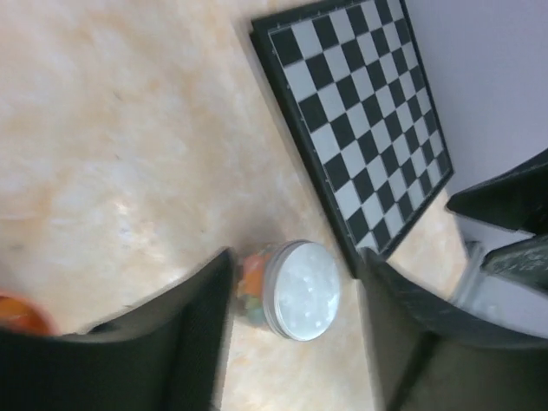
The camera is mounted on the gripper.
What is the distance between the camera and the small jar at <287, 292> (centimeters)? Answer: About 29.9cm.
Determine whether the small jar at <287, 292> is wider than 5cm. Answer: Yes.
